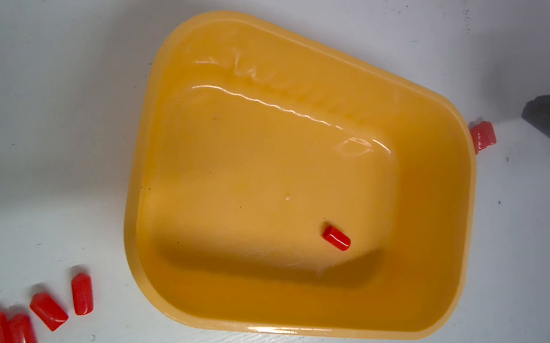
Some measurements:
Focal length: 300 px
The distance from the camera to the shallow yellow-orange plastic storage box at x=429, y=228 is twenty-eight centimetres.
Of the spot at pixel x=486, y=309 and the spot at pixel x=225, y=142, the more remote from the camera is the spot at pixel x=486, y=309.
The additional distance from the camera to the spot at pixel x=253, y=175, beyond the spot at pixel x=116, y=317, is six centimetres.
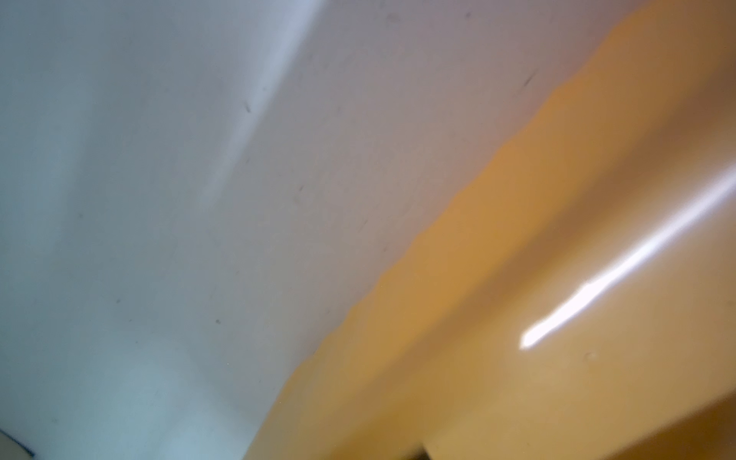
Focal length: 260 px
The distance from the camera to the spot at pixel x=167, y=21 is eight centimetres.
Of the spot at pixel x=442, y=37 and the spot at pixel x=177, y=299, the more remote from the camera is the spot at pixel x=177, y=299.
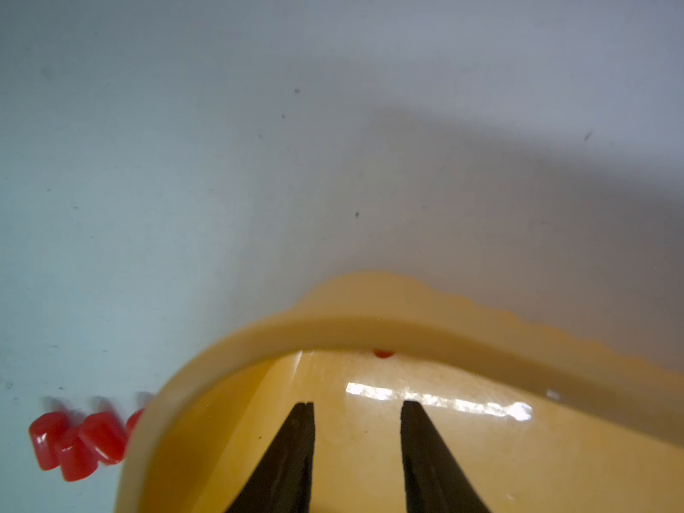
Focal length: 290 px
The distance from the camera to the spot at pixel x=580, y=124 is eight centimetres.
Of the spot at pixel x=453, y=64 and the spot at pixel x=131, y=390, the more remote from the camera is the spot at pixel x=131, y=390.
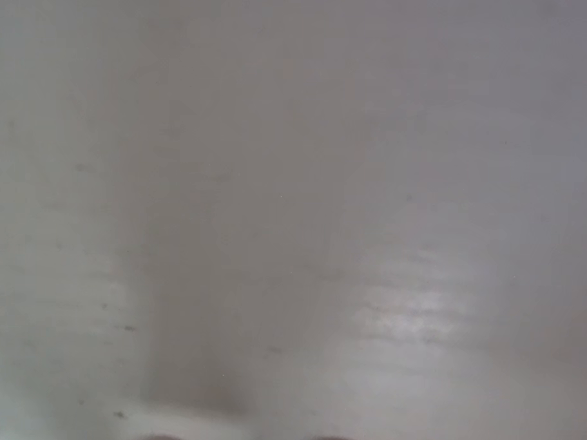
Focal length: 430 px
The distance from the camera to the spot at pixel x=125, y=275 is six centimetres.
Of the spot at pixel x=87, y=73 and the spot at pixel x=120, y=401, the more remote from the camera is the spot at pixel x=120, y=401.
